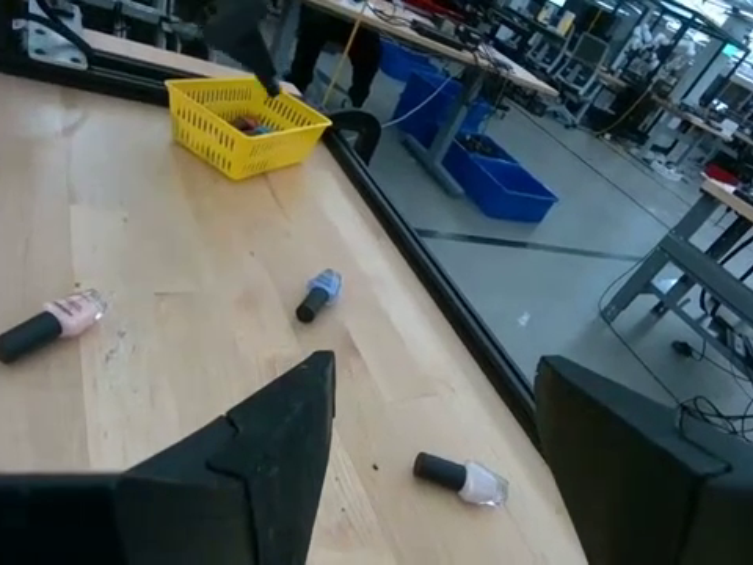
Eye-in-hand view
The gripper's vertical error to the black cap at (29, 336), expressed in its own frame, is 66 mm down.
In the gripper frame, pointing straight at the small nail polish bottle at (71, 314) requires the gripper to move down.
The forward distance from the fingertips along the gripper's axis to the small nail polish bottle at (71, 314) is 167 mm.
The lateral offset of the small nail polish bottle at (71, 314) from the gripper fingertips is 190 mm to the left.
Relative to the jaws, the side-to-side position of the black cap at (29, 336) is 202 mm to the left.
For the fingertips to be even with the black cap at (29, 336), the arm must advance 146 mm.
